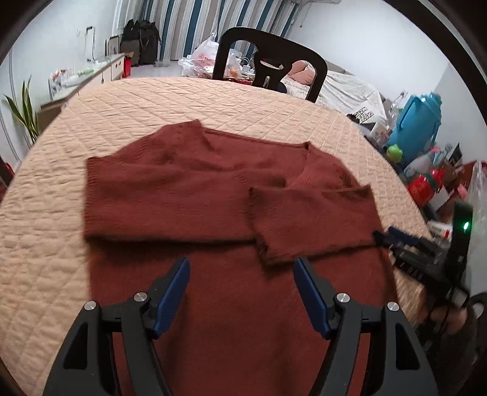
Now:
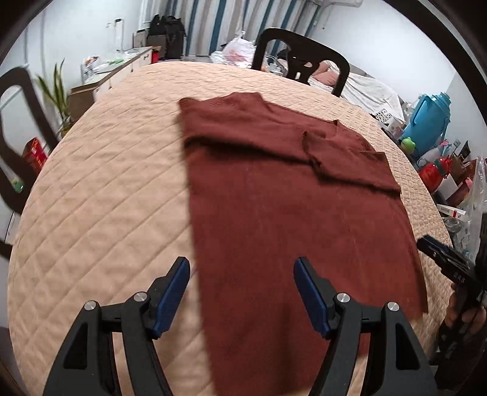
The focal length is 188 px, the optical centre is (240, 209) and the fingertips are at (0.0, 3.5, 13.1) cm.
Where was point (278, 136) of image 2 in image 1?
[210, 202]
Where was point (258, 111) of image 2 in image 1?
[189, 156]
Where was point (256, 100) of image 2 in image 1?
[193, 135]
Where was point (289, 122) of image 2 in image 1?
[234, 166]
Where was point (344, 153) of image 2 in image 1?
[313, 205]
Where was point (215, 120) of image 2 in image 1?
[117, 193]
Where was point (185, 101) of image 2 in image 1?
[92, 163]
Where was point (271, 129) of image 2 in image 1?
[200, 191]
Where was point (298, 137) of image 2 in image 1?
[241, 197]
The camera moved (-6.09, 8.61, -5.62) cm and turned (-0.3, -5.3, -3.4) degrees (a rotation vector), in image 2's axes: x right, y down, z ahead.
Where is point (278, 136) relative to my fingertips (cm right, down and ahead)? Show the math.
Match in image 1: (210, 202)
Lens distortion: too large to triangulate
Depth by eye ≈ 22.6 cm
Right of the camera ≈ 5.0 cm
Down from the camera ≈ -9.4 cm
From the fingertips = (right, down, depth) - fingertips = (5.0, -9.4, 22.6) - (0.0, 3.5, 13.1) = (5.0, -12.9, 9.5) cm
Between the fingers? no
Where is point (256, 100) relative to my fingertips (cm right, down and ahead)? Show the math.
Match in image 1: (193, 135)
Lens distortion: too large to triangulate
Depth by eye ≈ 27.9 cm
Right of the camera ≈ 2.8 cm
Down from the camera ≈ -18.4 cm
From the fingertips = (right, down, depth) - fingertips = (2.8, -18.4, 27.9) - (0.0, 3.5, 13.1) = (2.8, -21.9, 14.8) cm
Between the fingers? no
